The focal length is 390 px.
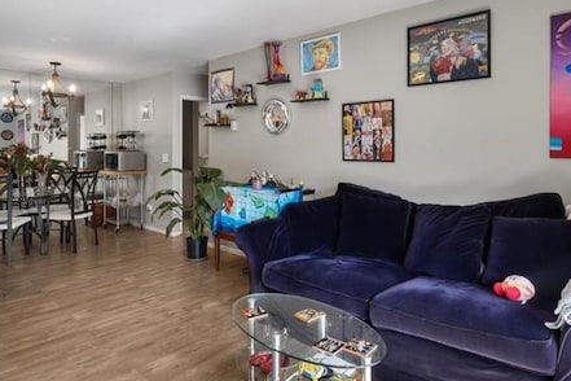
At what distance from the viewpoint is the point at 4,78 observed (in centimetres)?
593

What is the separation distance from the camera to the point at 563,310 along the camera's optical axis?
5.41ft

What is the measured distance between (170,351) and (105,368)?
0.36 metres

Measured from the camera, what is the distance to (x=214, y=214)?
4329 mm

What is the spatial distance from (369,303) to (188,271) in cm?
247

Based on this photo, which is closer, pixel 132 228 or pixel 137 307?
pixel 137 307

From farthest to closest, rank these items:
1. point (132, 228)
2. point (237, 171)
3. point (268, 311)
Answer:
point (132, 228) → point (237, 171) → point (268, 311)

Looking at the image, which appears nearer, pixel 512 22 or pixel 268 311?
pixel 268 311

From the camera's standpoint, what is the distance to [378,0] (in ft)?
9.73

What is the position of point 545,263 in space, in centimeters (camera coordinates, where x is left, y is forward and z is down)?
(-141, 209, 39)

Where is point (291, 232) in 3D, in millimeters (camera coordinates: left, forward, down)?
(-55, 3093, 322)

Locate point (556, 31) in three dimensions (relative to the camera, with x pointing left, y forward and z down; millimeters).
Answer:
(-1778, 2405, -1043)

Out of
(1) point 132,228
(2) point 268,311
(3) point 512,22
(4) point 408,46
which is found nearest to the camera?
(2) point 268,311

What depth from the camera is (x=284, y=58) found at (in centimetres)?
409

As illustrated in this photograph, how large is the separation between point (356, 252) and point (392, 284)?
1.94ft

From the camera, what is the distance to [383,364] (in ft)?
7.11

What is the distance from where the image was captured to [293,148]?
4.12m

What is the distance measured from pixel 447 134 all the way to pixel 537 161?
651 mm

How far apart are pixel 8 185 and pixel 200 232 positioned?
2.04 meters

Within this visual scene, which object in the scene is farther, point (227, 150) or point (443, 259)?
point (227, 150)

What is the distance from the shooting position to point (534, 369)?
5.53ft

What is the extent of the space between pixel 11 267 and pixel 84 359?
8.23 feet

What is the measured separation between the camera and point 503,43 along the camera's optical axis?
2624mm
